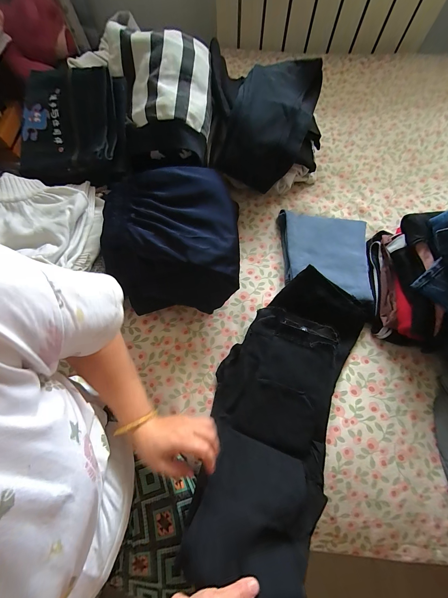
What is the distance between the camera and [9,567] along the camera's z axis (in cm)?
16.1

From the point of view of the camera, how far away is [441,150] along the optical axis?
2.169 ft

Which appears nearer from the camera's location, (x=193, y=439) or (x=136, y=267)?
(x=193, y=439)

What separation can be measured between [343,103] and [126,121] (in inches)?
25.80

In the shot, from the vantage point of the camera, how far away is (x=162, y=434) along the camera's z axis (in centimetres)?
34.2

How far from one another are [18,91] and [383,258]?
3.514ft

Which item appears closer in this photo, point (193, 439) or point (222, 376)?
point (193, 439)

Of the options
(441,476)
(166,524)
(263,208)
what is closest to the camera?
(166,524)

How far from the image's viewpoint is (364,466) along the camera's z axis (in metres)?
0.45

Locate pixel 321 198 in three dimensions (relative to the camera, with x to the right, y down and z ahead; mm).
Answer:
(262, -272, 658)

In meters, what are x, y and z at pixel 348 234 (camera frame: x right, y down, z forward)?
(0.297, -0.155, 0.584)

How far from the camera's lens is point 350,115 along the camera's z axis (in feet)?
2.40

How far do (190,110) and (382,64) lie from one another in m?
0.71

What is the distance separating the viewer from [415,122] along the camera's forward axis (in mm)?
696

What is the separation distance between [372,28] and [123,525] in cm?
134.7

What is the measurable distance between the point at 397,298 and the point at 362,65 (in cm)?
78.8

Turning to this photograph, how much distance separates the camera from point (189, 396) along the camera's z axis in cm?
49.8

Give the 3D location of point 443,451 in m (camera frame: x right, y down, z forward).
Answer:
(0.403, 0.279, 0.448)

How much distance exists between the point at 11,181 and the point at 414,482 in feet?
3.07

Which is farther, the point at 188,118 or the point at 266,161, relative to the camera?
the point at 266,161

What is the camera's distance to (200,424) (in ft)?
1.20

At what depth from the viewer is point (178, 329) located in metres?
0.55

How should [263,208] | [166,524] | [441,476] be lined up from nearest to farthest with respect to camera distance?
1. [166,524]
2. [441,476]
3. [263,208]
